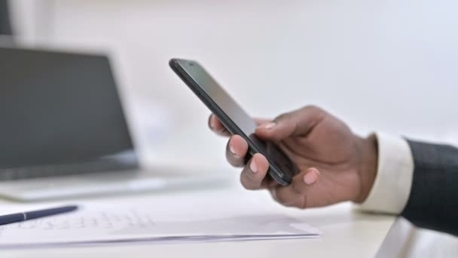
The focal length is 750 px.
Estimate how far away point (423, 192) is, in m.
0.68
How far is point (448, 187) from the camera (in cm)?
67.9
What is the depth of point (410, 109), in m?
0.93
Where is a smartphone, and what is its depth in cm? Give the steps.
Location: (233, 117)
Opposite edges: (178, 59), (292, 177)
Size in the image = sqrt((292 - 178)^2 + (177 - 59)^2) = 164 px
Real size ≈ 13.7 cm
Depth = focal length * real size / size in the image = 750 * 13.7 / 164 = 62.7 cm
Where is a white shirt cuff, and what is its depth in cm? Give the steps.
Location: (391, 176)
Opposite edges: (385, 212), (398, 136)
Size in the image = sqrt((398 - 385)^2 + (212 - 136)^2) = 77 px
Real size ≈ 7.1 cm
Depth = focal length * real size / size in the image = 750 * 7.1 / 77 = 69.2 cm
